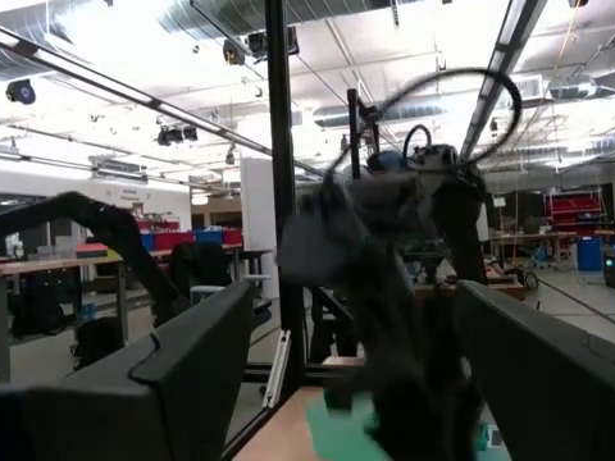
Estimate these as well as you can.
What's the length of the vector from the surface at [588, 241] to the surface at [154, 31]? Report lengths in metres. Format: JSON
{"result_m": 6.12}
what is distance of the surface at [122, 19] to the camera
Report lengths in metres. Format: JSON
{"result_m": 2.92}
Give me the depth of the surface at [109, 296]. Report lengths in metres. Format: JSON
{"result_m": 3.76}
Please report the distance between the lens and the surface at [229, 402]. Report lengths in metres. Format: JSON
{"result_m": 0.09}
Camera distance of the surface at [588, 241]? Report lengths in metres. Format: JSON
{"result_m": 5.86}
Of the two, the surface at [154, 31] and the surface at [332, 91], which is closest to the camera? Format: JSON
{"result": "surface at [154, 31]"}
